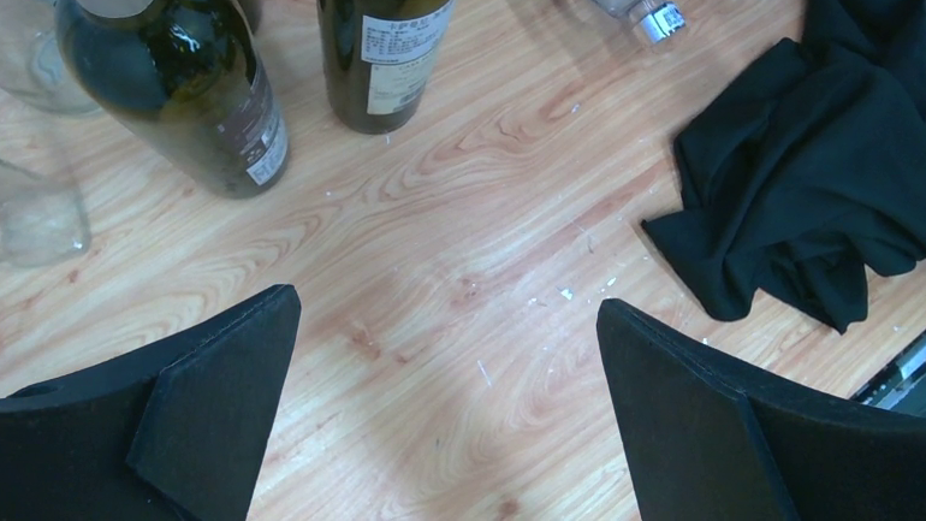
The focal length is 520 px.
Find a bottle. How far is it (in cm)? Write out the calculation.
Location: (153, 36)
Edges: (89, 91), (247, 28)
Span in pixels = sqrt((247 - 89)^2 + (91 - 28)^2) = 170 px
Actual span: about 6.8 cm
Distance from the camera = focal length * actual span / span in pixels = 520 * 6.8 / 170 = 20.8 cm
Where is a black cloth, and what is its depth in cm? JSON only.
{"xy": [812, 165], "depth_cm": 39.5}
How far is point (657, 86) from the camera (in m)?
0.468
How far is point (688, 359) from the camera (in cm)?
9.5
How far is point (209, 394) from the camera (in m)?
0.096
